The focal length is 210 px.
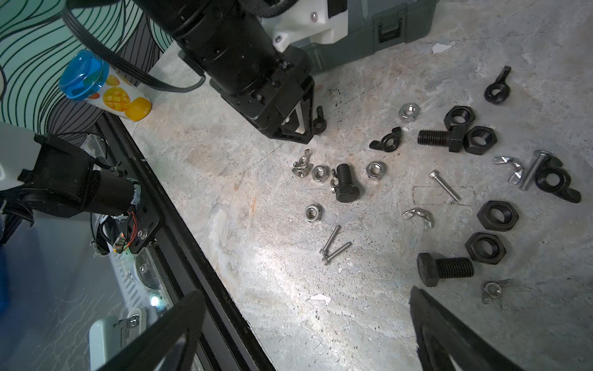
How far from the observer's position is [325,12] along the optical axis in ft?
0.59

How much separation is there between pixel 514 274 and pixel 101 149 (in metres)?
0.73

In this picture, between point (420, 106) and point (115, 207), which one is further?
point (115, 207)

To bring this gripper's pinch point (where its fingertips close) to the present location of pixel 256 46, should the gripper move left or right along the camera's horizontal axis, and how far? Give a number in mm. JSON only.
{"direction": "left", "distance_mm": 35}

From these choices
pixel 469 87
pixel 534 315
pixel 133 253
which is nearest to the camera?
pixel 534 315

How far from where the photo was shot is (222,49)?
0.15m

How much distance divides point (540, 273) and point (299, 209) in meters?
0.23

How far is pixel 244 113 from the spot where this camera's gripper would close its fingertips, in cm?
14.0

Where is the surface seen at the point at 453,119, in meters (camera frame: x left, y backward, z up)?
(-0.165, -0.225, 0.065)

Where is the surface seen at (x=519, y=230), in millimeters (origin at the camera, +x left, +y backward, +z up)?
(-196, -185, -39)

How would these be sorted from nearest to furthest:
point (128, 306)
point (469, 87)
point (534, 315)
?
point (534, 315)
point (469, 87)
point (128, 306)

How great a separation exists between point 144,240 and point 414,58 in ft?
1.55

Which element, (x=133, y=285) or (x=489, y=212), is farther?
(x=133, y=285)

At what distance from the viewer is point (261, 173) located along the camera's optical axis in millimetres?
308

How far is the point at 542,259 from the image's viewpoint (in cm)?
17.5

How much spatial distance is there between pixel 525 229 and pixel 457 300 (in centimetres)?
8.4

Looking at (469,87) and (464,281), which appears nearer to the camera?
(464,281)

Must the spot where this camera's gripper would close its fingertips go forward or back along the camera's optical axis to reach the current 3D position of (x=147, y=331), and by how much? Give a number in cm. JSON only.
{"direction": "back", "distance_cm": 2.5}

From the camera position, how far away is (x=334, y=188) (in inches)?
9.73

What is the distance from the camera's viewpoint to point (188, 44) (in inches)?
5.63

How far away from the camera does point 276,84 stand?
0.548 feet

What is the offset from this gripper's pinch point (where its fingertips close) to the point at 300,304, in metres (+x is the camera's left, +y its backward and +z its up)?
(0.001, -0.138, -0.076)

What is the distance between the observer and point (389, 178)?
0.785ft

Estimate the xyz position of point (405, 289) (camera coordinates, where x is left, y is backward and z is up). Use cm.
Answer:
(-10.2, -20.3, -9.6)

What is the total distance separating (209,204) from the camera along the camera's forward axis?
1.072ft

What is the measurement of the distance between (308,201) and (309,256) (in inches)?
2.44

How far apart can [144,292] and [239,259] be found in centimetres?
16.7
